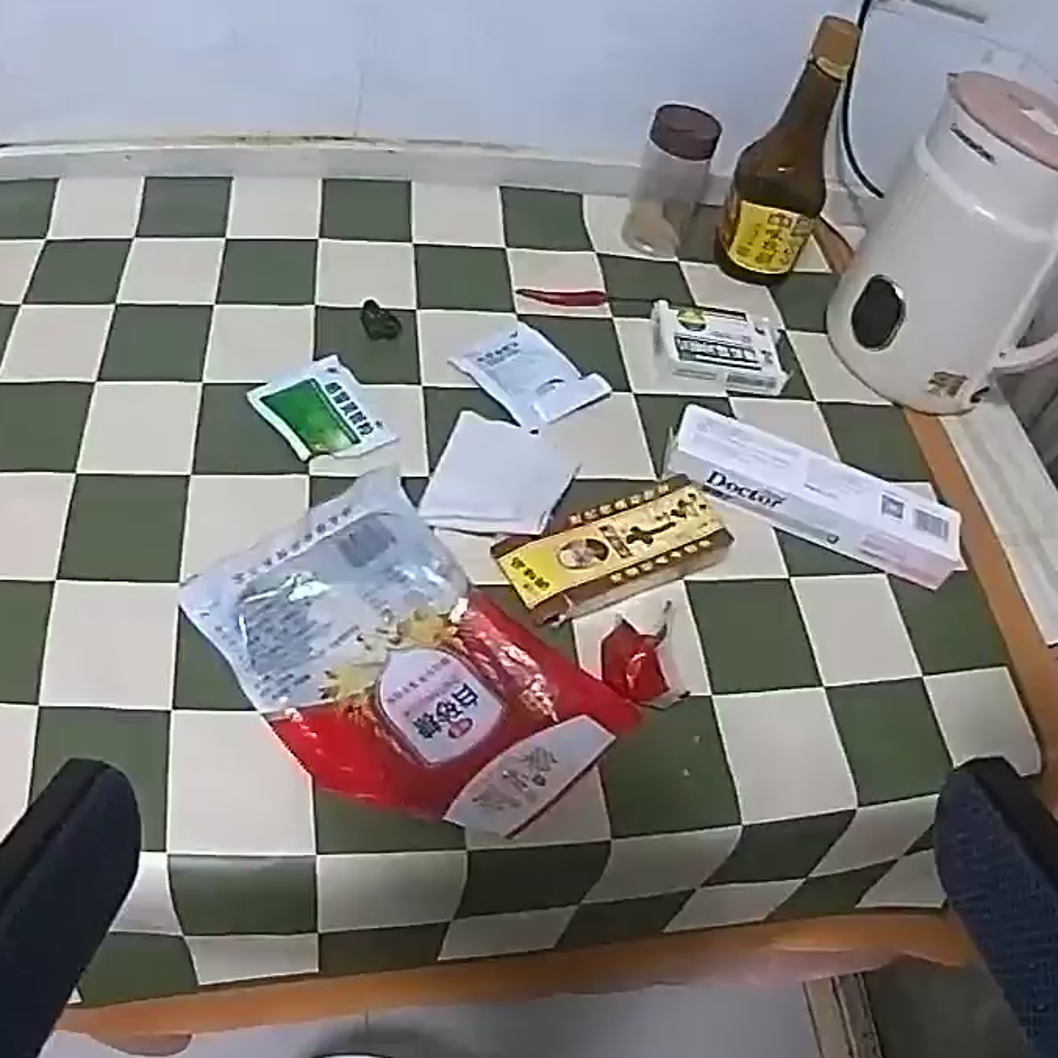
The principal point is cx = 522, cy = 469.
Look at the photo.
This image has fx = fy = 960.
Query: Tell me the coordinates of the small red wrapper in the camera's frame of reference, where the axes are x right, y down, z forward, in inches.
Result: (2.1, 3.7, 20.1)
Query: What translation vector, in inches, points from the camera to the red chili? Axes: x right, y down, z forward.
Result: (0.8, -5.7, 28.3)
